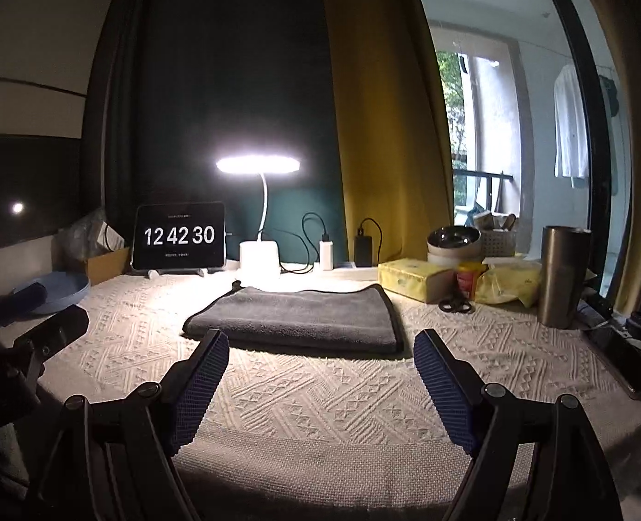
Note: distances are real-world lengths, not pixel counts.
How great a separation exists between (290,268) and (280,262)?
0.124 feet

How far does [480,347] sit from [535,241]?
2297 mm

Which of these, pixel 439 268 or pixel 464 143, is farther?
pixel 464 143

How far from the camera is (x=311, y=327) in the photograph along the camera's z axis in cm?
35.9

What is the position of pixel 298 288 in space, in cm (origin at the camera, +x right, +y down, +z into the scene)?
(-4.6, 5.6, 58.2)

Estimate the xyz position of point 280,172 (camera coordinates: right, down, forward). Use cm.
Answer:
(-9.7, -21.2, 66.2)

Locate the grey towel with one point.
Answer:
(297, 319)

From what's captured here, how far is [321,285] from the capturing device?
59.5 centimetres

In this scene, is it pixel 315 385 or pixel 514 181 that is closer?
pixel 315 385

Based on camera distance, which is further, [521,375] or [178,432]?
[521,375]

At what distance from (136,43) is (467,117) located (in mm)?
2690

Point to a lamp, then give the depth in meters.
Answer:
(257, 165), 0.521 meters

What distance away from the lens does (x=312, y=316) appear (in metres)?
0.43

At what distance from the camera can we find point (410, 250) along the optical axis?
66.5 cm

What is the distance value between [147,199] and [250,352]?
2.082ft

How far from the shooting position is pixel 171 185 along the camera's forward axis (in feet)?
2.31

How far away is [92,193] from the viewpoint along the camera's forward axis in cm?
62.3

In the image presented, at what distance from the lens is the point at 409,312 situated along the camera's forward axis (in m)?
0.45

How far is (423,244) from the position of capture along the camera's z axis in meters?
0.66
